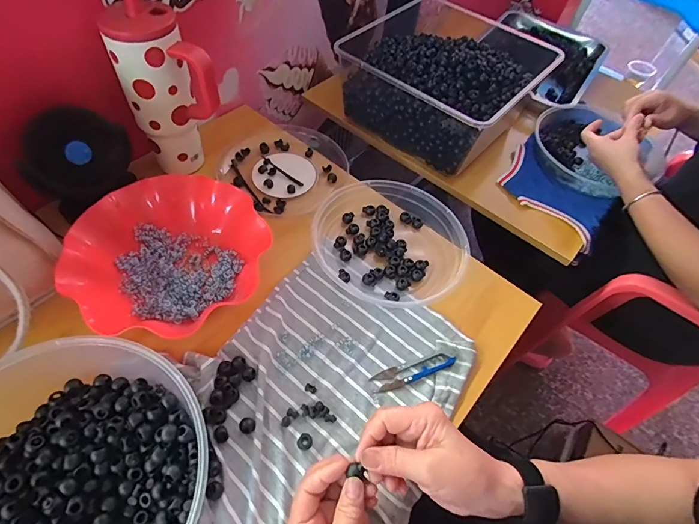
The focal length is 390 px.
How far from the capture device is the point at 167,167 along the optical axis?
0.58m

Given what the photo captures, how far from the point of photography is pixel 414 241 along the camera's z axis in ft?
1.86

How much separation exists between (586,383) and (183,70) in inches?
46.33

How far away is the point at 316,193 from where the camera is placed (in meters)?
0.61

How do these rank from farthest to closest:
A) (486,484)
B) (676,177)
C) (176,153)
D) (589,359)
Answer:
(589,359) > (676,177) > (176,153) > (486,484)

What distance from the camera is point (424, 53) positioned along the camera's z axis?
26.80 inches

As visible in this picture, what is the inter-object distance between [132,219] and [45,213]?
0.423ft

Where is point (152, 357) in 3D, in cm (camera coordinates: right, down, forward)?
(-17.2, 8.3, 33.4)

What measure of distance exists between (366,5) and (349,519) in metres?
0.90

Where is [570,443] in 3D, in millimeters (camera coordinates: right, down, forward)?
(469, 387, 864)

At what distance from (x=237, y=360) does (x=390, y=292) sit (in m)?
0.21

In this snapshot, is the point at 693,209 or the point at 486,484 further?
the point at 693,209

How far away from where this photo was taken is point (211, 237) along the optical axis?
52.9cm

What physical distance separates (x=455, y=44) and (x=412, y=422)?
61.9cm

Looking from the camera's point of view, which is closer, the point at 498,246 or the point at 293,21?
the point at 293,21

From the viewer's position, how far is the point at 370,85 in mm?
682

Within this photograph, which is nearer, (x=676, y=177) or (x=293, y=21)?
(x=676, y=177)

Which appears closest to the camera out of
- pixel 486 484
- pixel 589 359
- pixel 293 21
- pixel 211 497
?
pixel 486 484

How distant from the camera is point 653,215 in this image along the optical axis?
0.60 meters

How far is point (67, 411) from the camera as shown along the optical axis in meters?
0.34

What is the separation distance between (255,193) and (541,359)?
34.32 inches

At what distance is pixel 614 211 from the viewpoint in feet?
2.12

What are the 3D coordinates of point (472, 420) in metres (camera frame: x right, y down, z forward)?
(0.296, 0.386, 0.971)
